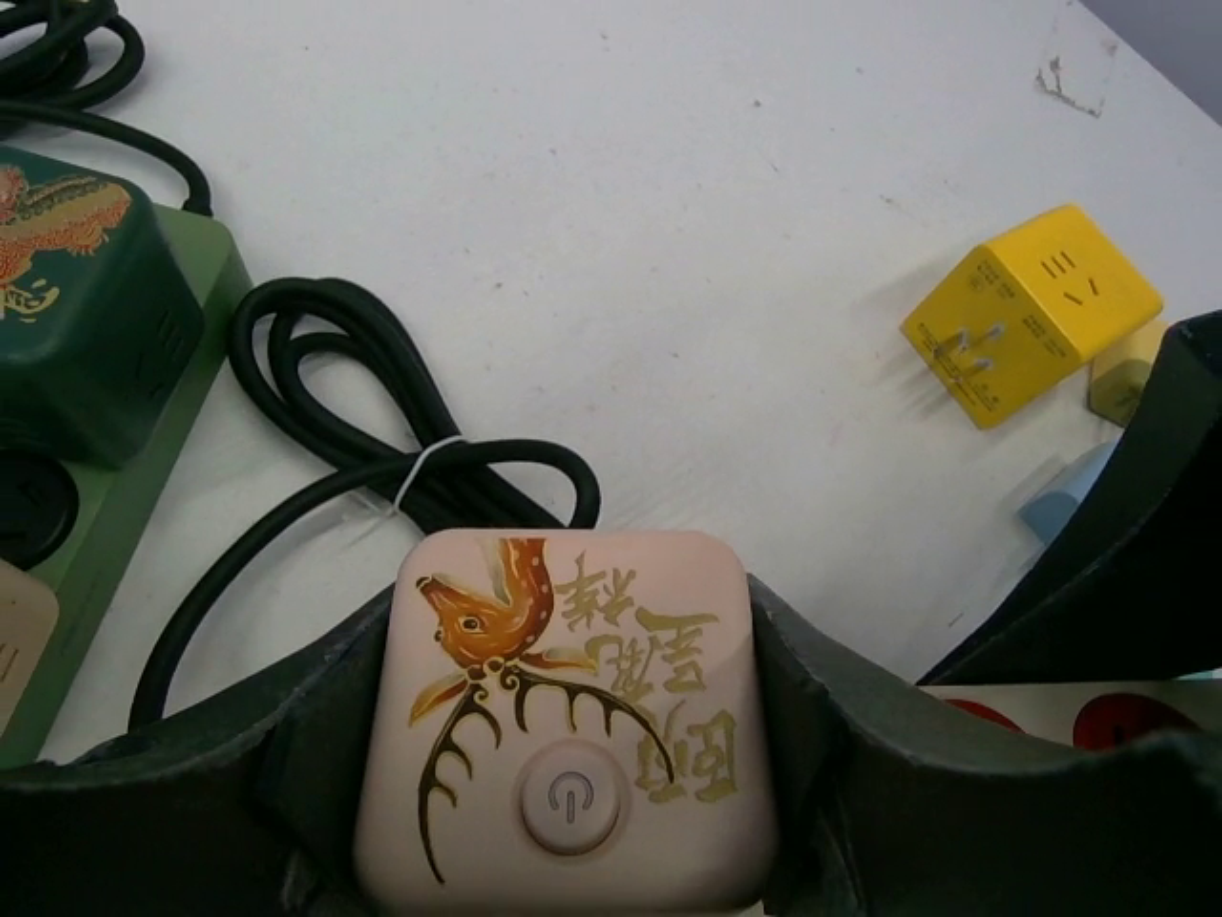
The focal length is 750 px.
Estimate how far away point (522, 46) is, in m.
0.351
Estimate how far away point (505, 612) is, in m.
0.107
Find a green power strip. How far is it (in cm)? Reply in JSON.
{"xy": [96, 383], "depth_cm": 17.3}
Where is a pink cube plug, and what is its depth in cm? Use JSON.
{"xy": [568, 707], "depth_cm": 9.9}
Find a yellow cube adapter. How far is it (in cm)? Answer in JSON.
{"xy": [1032, 312], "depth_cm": 27.3}
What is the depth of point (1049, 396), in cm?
33.4
